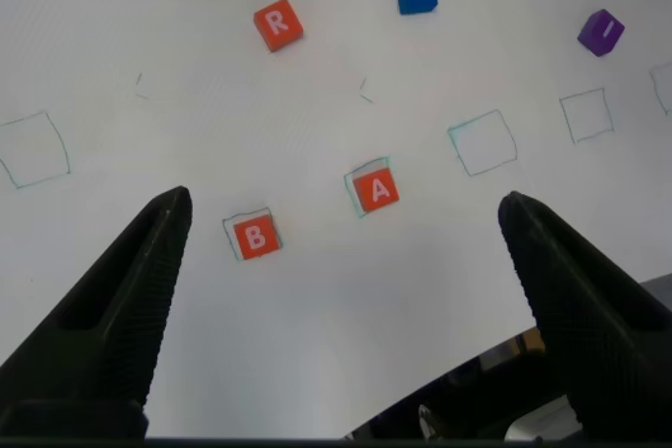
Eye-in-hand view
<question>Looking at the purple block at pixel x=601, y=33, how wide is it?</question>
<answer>Just about 3.3 cm.</answer>
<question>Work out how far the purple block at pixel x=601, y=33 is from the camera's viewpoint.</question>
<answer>38.3 cm from the camera.</answer>
